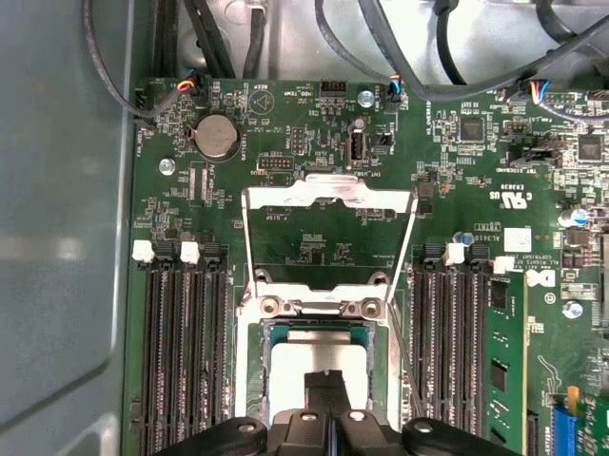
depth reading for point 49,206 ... 0.125 m
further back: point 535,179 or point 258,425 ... point 535,179
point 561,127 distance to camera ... 0.182 m
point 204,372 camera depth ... 0.175 m
